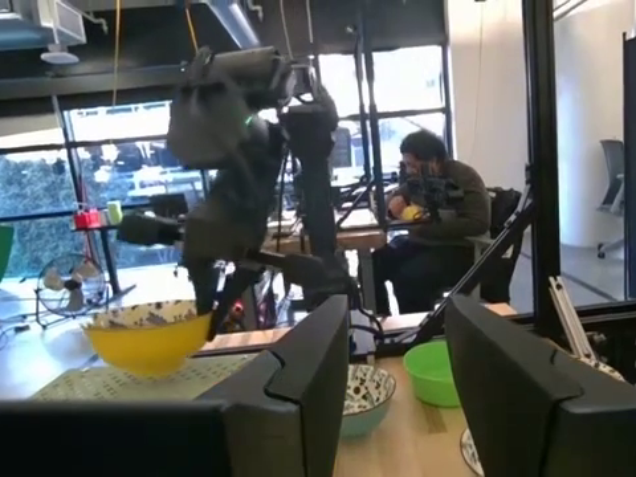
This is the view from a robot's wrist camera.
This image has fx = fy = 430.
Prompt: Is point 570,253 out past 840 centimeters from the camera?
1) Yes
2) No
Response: 2)

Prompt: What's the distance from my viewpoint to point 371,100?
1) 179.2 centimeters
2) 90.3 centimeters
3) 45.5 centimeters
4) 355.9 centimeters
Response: 4)

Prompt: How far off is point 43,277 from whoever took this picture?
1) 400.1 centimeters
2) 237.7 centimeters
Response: 1)

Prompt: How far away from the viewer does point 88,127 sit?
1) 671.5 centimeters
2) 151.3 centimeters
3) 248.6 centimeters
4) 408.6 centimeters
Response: 4)

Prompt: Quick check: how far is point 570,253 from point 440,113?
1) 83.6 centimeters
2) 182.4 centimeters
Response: 2)

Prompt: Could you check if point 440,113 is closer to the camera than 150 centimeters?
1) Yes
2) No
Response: 2)

